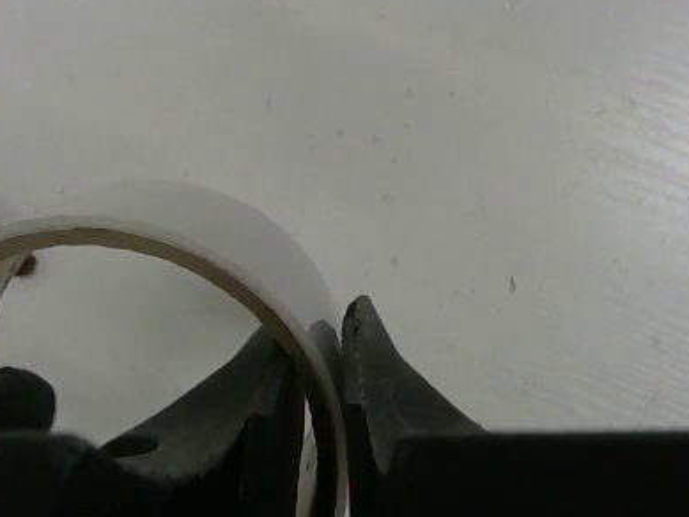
Compare the depth of the point at [167, 156] and the point at [379, 354]; which is closer to the camera?
(A) the point at [379, 354] (B) the point at [167, 156]

A

How far does the camera sit from the point at [9, 54]?
(A) 0.684 m (B) 0.444 m (C) 0.288 m (D) 0.187 m

C

how far away is the point at [397, 275] from the camera in this shot
(A) 0.355 m (B) 0.231 m

B

Is it the point at [516, 252] or the point at [162, 66] that's farther from the camera?
(A) the point at [516, 252] (B) the point at [162, 66]

B

How far away does the point at [236, 133] sit from the point where this was shot?
(A) 0.125 m (B) 0.178 m (C) 0.088 m (D) 0.253 m

D

Distance between the point at [9, 54] and the point at [236, 133] please
(A) 0.114 m (B) 0.248 m

A

